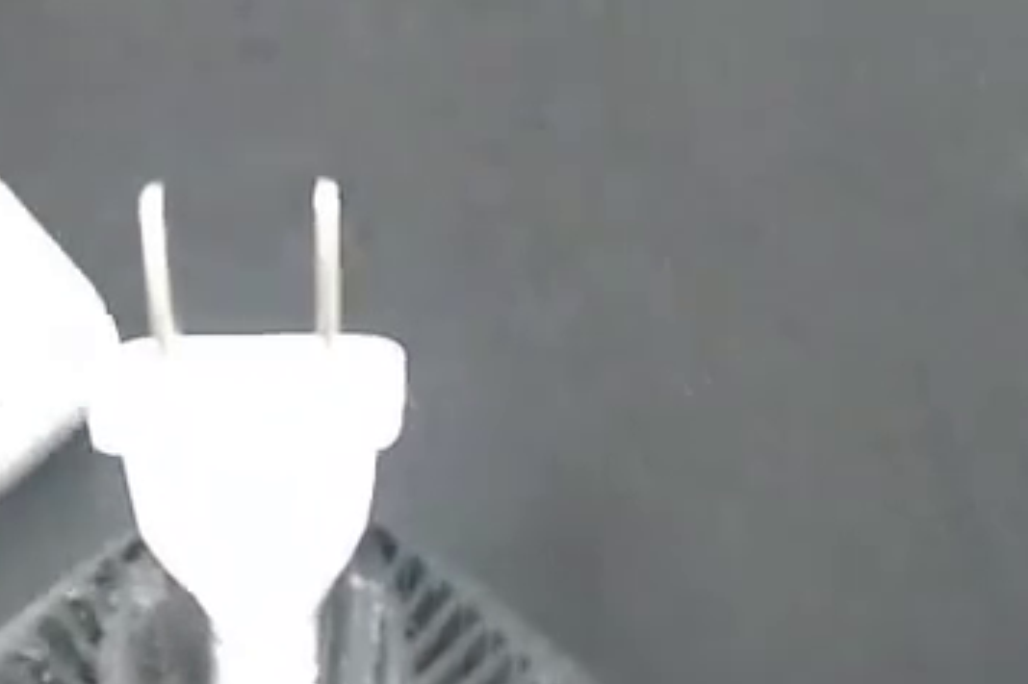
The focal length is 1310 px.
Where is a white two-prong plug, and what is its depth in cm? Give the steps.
Pixel: (246, 437)
Edge pixels: (90, 422), (371, 490)
Size in the image = √((371 − 90)² + (490 − 422)²) = 289 px
Real size ≈ 2.5 cm
Depth = focal length × real size ÷ size in the image = 1310 × 2.5 ÷ 289 = 11.3 cm
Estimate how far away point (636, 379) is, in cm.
21.0
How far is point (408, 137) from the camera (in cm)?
20.9
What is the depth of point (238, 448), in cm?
10.8
